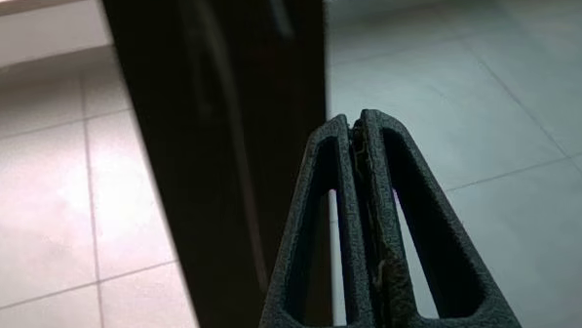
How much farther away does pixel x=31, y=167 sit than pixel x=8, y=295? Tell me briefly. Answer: Around 0.32 m, I think.
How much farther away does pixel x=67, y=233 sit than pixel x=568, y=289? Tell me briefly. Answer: Around 0.24 m, I think.
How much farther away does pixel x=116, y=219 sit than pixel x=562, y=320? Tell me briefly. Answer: Around 0.31 m, I think.
